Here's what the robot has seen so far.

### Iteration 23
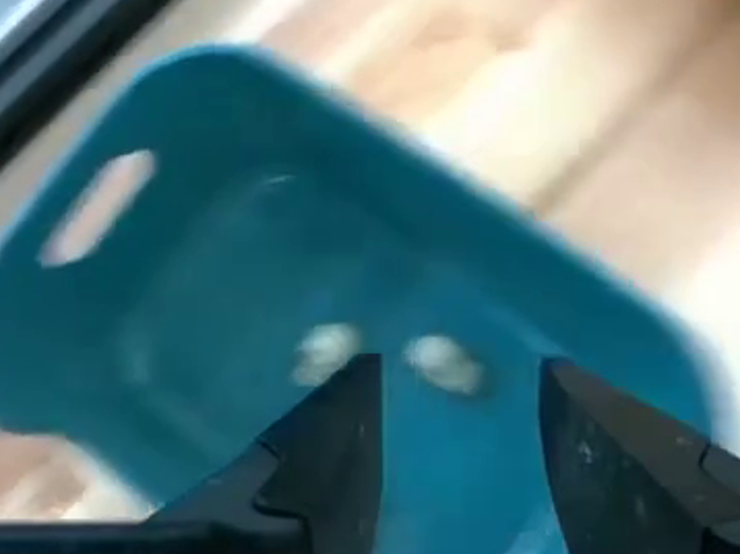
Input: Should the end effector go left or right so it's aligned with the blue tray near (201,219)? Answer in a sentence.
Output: I'd say left.

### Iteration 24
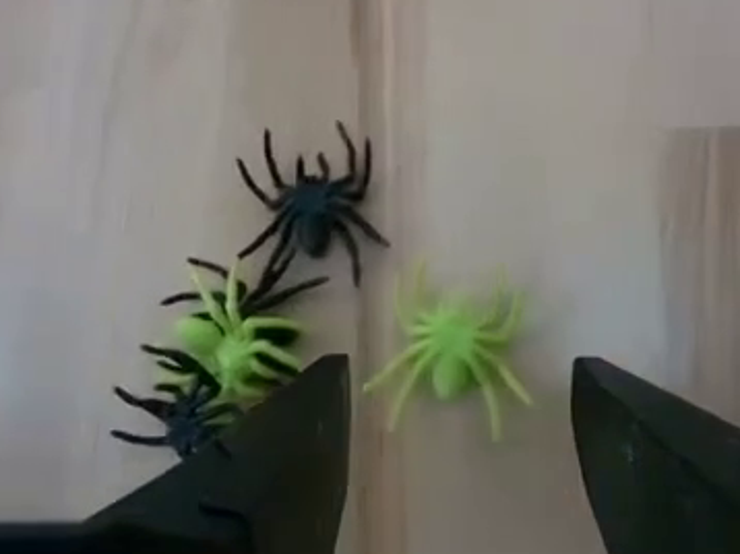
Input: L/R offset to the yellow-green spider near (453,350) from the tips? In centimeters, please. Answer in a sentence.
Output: It comes to 0.1 centimetres to the left.
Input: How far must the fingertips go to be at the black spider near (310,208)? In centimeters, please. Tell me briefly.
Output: Something like 4.7 centimetres.

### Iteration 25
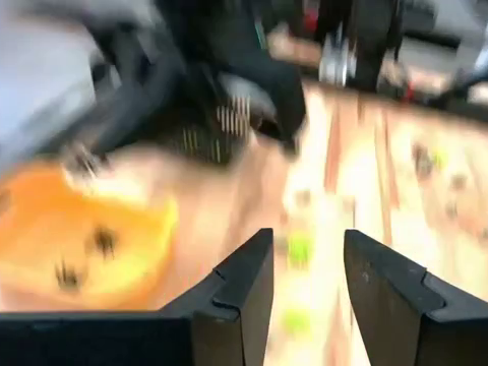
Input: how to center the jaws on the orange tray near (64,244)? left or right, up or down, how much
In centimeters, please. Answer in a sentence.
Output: Shift it 21.0 centimetres to the left and 9.8 centimetres down.
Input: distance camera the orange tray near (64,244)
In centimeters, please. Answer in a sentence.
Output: It's about 30.2 centimetres away.
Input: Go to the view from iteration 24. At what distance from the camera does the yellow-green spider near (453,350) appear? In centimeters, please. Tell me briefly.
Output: Approximately 12.2 centimetres.
